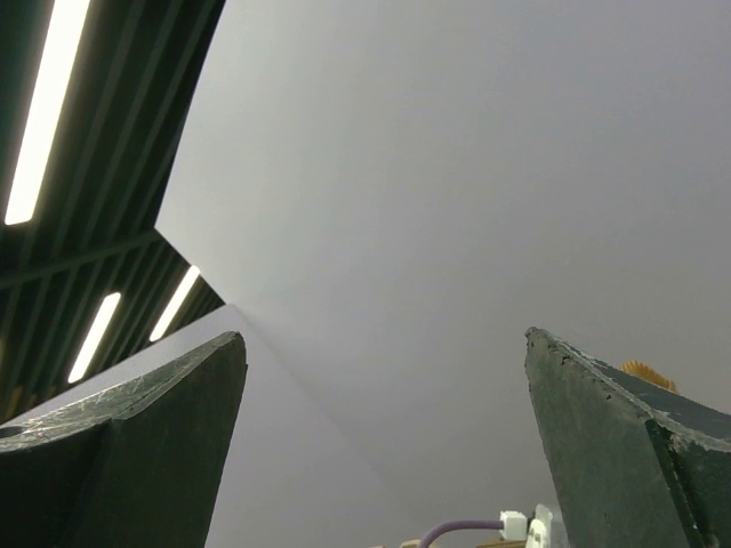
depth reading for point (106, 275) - 300.0 cm
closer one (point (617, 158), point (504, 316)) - point (617, 158)
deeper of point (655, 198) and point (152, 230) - point (152, 230)
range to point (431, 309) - 89.2 cm
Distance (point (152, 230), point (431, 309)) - 238.3 cm
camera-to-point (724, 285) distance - 63.4 cm
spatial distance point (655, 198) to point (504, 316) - 29.3 cm
